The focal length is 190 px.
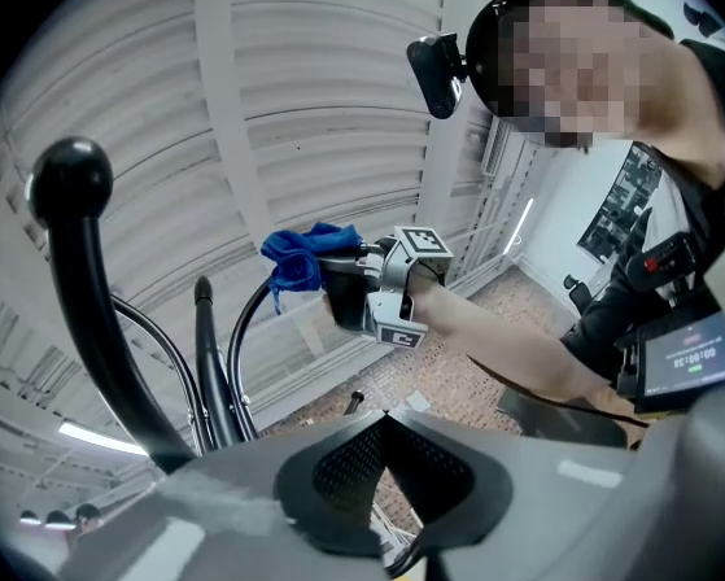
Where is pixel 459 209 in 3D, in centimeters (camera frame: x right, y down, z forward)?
(137.9, -121.1, 256.8)

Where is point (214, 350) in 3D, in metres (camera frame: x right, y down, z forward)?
(-0.171, 0.064, 0.192)

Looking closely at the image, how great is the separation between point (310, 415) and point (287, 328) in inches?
49.06

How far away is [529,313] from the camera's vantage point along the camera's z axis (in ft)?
10.614

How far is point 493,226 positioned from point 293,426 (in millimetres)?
4350

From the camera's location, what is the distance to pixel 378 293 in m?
0.221

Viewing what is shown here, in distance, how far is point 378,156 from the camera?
1544 mm

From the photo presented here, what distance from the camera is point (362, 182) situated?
163.7 cm

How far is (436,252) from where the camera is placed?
23.9 centimetres

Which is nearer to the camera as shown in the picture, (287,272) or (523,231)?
(287,272)

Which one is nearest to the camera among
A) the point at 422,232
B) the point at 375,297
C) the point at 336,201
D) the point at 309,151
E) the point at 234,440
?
the point at 234,440

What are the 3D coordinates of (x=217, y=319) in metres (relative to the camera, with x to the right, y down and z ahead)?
(-1.366, 0.240, 1.623)

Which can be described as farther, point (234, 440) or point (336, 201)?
point (336, 201)

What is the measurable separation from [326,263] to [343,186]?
1.581 metres

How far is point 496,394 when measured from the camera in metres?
2.290

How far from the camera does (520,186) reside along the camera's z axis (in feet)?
10.147

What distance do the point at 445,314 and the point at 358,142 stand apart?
1.680 meters

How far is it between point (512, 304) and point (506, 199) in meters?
2.166

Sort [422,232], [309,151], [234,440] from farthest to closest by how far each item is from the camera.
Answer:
[309,151] > [422,232] > [234,440]

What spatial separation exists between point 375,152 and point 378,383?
2.719 meters

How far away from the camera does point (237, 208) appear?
4.052ft

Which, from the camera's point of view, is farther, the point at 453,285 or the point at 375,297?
the point at 453,285

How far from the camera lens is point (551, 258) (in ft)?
10.652
